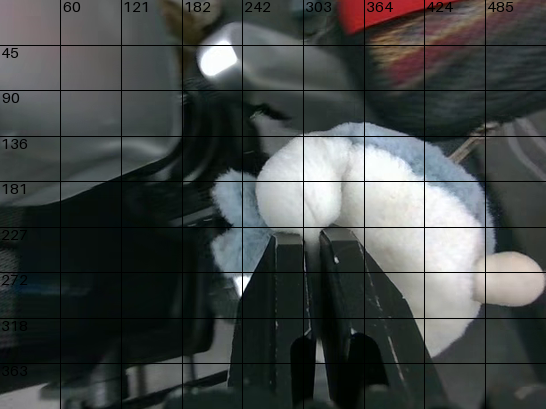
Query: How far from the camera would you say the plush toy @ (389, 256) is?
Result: Maybe 10.0 centimeters.
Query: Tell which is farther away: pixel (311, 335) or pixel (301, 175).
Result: The more distant is pixel (301, 175).
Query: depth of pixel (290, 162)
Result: It's about 9.9 centimeters away.
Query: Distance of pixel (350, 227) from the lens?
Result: Roughly 10.3 centimeters.
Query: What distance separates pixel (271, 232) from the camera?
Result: I'd say 10.2 centimeters.
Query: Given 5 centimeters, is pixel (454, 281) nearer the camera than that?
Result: No.
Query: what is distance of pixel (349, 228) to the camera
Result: Somewhere near 10.3 centimeters.
